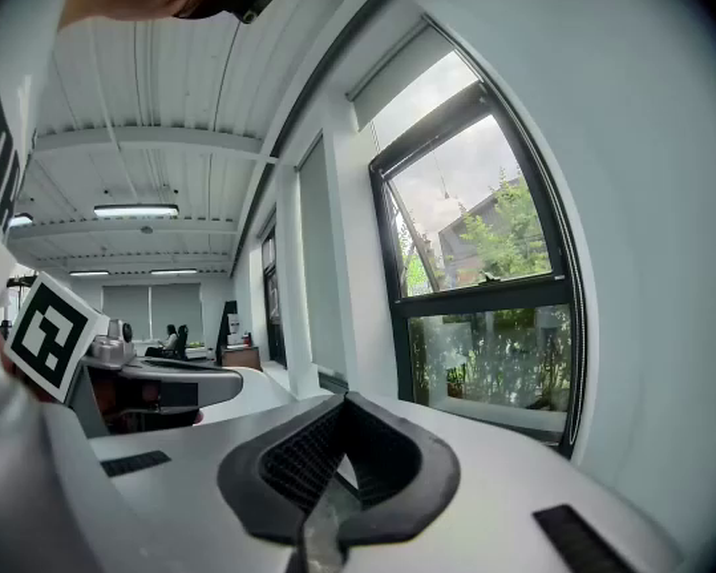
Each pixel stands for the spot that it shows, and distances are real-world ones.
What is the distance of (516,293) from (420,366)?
26.16 inches

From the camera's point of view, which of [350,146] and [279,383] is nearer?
[350,146]

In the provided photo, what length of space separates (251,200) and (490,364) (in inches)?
118.42

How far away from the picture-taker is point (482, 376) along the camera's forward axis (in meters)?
0.83

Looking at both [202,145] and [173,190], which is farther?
[173,190]

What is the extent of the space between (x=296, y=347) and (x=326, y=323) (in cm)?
37.3

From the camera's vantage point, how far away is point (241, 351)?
97.24 inches

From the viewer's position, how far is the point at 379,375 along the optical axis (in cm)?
88.7

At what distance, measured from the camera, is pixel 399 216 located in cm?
114.7

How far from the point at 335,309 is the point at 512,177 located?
1219 millimetres

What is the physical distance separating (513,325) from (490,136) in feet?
2.75

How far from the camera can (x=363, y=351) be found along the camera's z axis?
0.85 m

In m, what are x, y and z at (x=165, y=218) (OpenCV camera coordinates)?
(-3.145, -1.160, 2.436)

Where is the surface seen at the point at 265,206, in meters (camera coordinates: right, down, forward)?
(-1.224, -1.072, 2.438)

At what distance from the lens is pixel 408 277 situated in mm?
1121

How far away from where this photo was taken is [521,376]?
694mm

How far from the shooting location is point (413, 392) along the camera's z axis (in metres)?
1.02

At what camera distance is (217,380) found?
11.2cm

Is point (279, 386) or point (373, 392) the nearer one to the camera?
point (373, 392)

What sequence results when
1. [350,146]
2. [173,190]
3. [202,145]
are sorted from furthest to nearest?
[173,190] > [202,145] > [350,146]

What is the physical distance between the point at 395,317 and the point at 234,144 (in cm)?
214.5

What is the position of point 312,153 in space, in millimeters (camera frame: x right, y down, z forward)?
(-390, -1191, 1600)

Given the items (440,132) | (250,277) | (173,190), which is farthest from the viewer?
(250,277)
